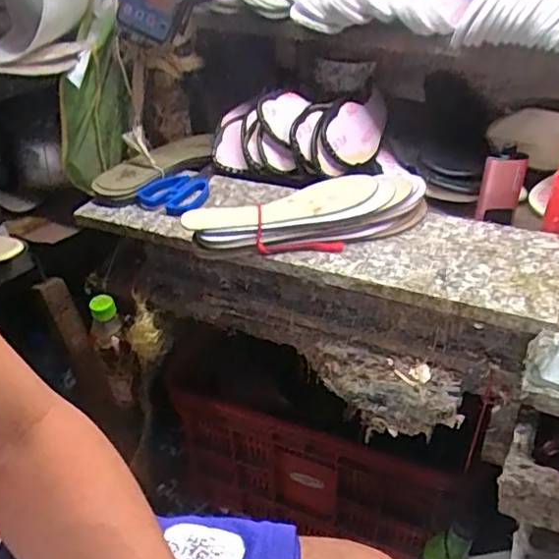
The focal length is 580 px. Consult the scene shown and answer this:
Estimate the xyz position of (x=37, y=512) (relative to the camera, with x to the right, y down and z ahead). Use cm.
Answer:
(-15.1, 14.5, 36.0)

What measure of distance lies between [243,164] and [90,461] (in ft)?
1.62

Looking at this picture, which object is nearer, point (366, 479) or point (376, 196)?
point (376, 196)

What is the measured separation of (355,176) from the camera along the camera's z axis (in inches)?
27.11

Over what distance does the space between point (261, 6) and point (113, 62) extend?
0.22 meters

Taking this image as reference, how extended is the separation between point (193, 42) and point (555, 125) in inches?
19.44

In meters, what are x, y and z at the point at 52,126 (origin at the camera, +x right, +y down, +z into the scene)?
(-0.360, -0.243, 0.934)

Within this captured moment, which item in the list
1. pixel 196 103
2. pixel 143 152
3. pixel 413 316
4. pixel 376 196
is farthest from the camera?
pixel 196 103

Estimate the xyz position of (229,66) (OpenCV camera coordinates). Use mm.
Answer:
(-69, -297, 816)

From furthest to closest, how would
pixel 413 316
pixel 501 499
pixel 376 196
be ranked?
1. pixel 376 196
2. pixel 413 316
3. pixel 501 499

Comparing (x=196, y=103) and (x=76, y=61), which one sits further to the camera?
(x=196, y=103)

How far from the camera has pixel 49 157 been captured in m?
0.93

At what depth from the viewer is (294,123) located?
0.75 m

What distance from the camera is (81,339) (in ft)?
3.29

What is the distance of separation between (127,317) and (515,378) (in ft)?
1.56

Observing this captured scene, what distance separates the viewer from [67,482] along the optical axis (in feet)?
1.19

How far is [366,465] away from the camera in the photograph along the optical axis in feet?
2.71

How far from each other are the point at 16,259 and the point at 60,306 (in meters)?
0.10

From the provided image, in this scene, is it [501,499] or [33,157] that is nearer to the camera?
[501,499]

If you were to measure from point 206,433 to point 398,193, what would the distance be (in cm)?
53.0

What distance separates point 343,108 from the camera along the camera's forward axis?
0.75 meters

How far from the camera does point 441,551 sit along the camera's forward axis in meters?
0.70

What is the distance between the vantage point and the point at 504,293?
542 millimetres
